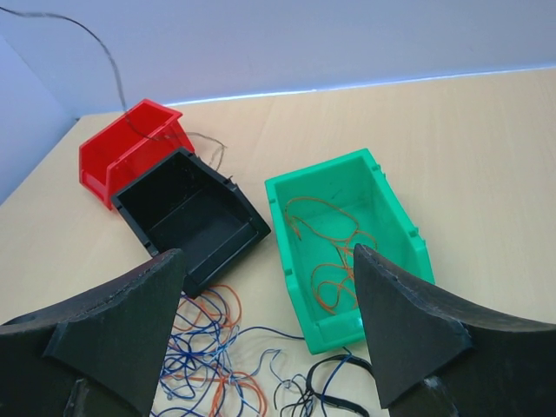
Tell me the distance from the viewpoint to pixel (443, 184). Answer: Approx. 411 millimetres.
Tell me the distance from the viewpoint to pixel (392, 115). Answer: Approx. 517 millimetres.
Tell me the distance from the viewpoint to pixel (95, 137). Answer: Approx. 560 millimetres.
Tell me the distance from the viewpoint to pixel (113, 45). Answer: Approx. 658 millimetres.
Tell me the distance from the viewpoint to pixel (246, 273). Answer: Approx. 408 millimetres.
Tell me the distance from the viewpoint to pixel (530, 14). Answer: Approx. 455 millimetres.
